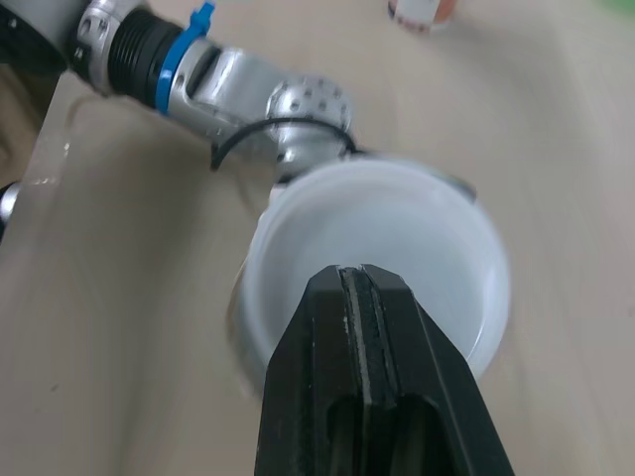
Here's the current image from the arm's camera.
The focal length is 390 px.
- the lid at (428, 233) depth: 4.4 inches
- closest between the point at (255, 83) and the point at (460, 216): The point at (460, 216)
- the point at (333, 118) depth: 9.3 inches
- the point at (578, 331) observed depth: 10.4 inches
- distance camera to the point at (55, 171): 11.5 inches
